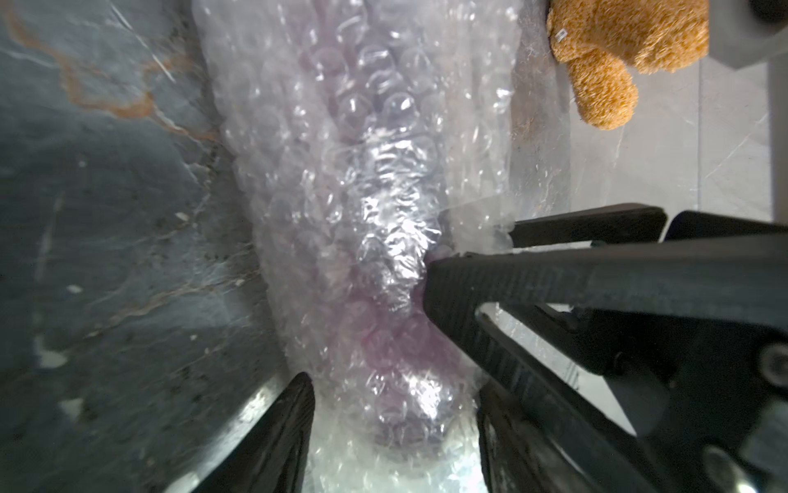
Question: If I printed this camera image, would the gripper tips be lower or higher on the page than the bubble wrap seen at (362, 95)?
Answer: Lower.

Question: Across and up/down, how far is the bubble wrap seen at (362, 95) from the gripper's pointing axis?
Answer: 7 mm left, 86 mm up.

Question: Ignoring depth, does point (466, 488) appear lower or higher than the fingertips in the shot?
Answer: Lower.

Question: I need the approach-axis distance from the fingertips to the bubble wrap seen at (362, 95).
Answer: Roughly 10 mm.

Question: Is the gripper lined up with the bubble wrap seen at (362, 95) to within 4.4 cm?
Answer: no

